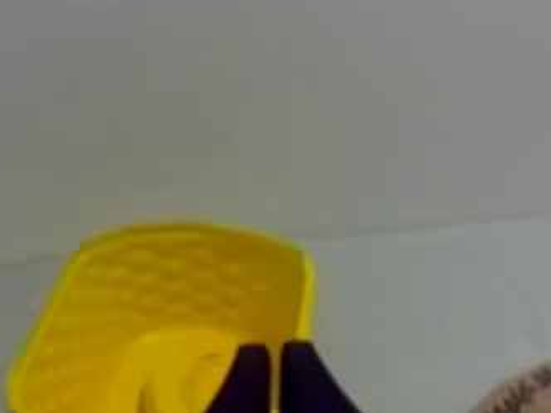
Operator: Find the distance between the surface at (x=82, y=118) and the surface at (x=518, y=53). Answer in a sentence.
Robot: As the crow flies, the surface at (x=82, y=118) to the surface at (x=518, y=53) is 463 millimetres.
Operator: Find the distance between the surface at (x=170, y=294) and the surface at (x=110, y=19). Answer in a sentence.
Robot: As the crow flies, the surface at (x=170, y=294) to the surface at (x=110, y=19) is 265 millimetres.
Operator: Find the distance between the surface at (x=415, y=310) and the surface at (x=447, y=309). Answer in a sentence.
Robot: As the crow flies, the surface at (x=415, y=310) to the surface at (x=447, y=309) is 33 millimetres.
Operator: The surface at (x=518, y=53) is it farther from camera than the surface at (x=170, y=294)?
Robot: yes
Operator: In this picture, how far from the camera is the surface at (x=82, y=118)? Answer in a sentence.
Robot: Seen from the camera, the surface at (x=82, y=118) lies at a depth of 618 millimetres.
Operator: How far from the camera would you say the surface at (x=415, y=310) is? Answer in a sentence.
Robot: Along the camera's viewing axis, the surface at (x=415, y=310) is 615 millimetres out.
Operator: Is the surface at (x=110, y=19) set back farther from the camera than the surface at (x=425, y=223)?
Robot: no
